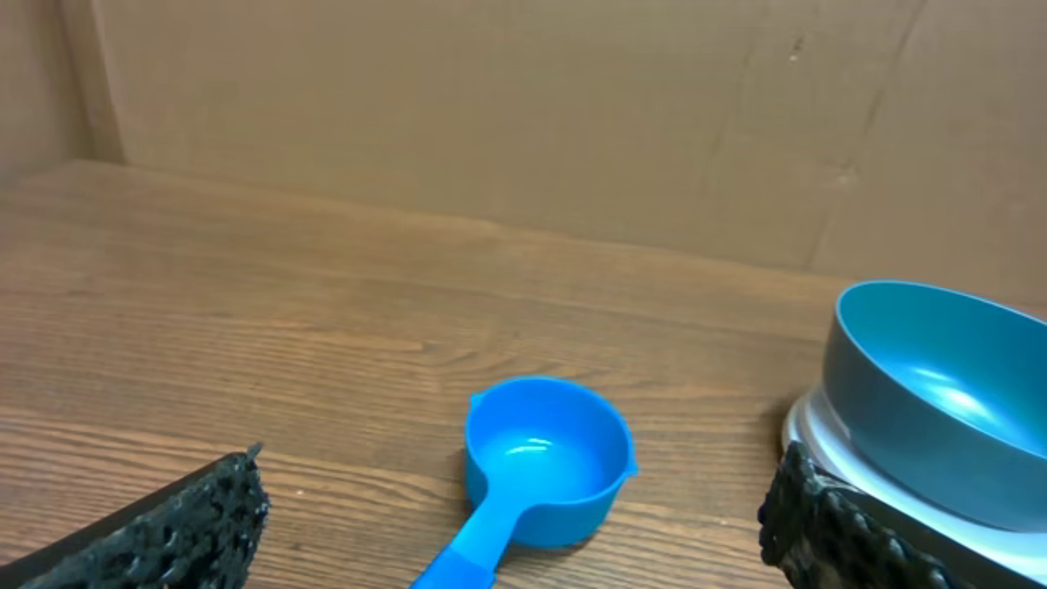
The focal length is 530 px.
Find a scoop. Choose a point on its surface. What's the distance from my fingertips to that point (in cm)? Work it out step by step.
Where the fingertips would meet: pixel (520, 484), depth ≈ 9.5 cm
Scoop: pixel (548, 458), depth ≈ 31.0 cm
Forward = object depth − fingertip depth = 31.0 − 9.5 = 21.5 cm
Right of the fingertips ≈ 1.4 cm
Down from the fingertips ≈ 6.1 cm
Total distance = √(forward² + right² + down²) = √(21.5² + 1.4² + 6.1²) = 22.4 cm
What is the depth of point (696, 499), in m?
0.307
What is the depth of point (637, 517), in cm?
29.1
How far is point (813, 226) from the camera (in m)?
0.600
